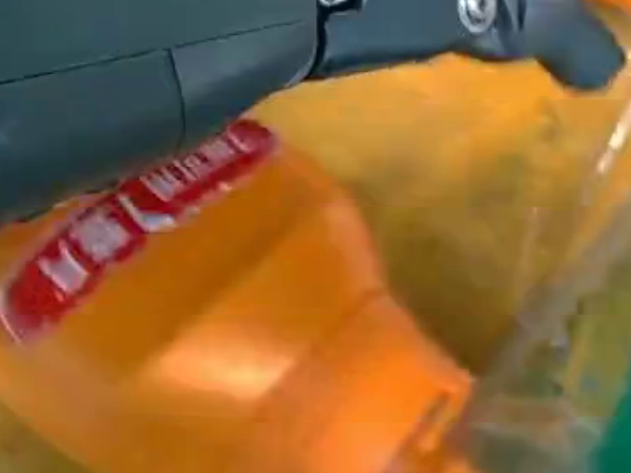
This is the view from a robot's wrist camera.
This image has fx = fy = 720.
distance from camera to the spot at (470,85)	0.222 m.
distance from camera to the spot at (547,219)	0.205 m.
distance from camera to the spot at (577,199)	0.207 m.
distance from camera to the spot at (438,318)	0.195 m.
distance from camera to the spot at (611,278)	0.197 m.
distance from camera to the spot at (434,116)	0.218 m.
